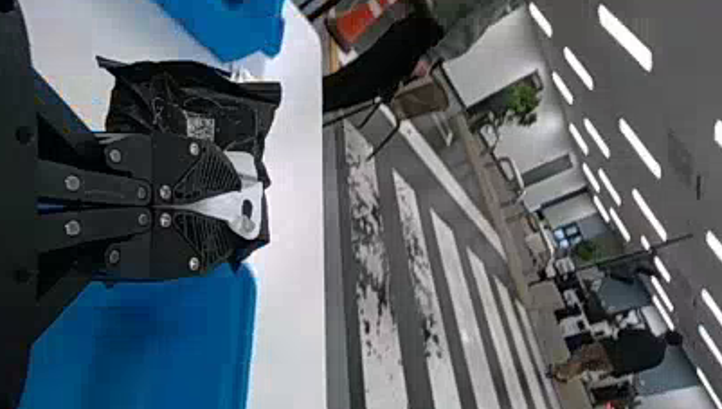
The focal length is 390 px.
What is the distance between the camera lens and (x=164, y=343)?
27.2 centimetres

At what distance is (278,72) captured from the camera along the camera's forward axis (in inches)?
25.68

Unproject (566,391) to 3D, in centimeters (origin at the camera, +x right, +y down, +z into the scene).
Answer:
(302.3, 276.2, 569.0)

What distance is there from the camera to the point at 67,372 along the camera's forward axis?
23.9 cm

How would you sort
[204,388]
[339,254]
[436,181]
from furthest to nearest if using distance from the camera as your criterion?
[436,181] > [339,254] > [204,388]

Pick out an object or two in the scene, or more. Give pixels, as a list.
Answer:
- package [238,116]

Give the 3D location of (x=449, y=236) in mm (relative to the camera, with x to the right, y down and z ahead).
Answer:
(918, 337, 4062)

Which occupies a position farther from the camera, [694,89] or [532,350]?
[532,350]

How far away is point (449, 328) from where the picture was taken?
295.8cm

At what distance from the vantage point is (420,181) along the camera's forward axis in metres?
4.08

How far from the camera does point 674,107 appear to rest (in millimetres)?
4444

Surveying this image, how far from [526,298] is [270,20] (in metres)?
6.45

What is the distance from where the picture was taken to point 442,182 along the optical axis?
15.943 ft

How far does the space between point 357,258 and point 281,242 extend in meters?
1.76

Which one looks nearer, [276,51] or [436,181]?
[276,51]

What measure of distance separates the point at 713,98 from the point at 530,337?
11.388 feet

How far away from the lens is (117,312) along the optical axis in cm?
27.0

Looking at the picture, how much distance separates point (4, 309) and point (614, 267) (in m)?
7.18
